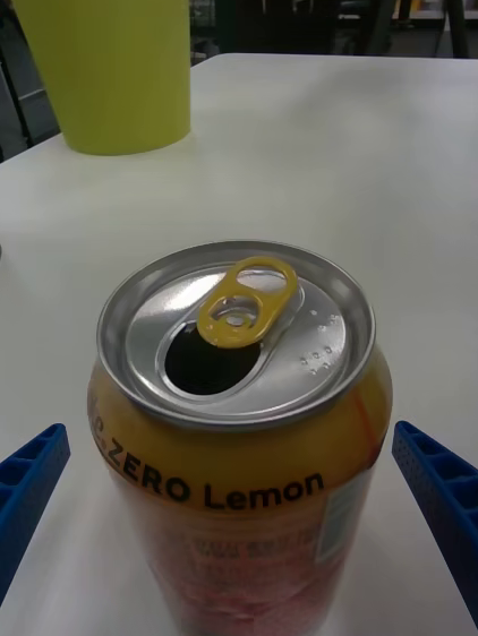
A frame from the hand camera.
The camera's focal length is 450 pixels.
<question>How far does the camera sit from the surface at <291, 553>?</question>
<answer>9.2 cm</answer>
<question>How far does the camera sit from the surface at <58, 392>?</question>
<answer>24.0 cm</answer>
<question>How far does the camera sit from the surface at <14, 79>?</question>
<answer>302.6 cm</answer>
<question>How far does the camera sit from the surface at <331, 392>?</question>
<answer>7.8 cm</answer>
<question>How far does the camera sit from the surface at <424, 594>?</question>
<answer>16.2 cm</answer>
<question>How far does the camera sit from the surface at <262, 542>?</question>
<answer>8.5 cm</answer>
